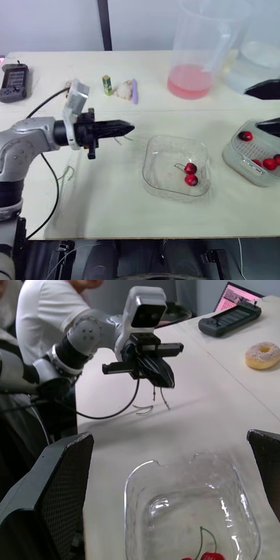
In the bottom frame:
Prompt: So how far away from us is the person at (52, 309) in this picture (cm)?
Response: Roughly 78.3 cm

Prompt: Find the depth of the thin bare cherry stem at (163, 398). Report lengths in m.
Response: Roughly 0.537 m

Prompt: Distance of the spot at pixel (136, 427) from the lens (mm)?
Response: Roughly 489 mm

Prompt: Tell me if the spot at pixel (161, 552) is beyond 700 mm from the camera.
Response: No

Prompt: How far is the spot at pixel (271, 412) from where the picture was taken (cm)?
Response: Roughly 43.3 cm

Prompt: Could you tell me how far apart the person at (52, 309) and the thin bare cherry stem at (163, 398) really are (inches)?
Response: Roughly 21.2 in

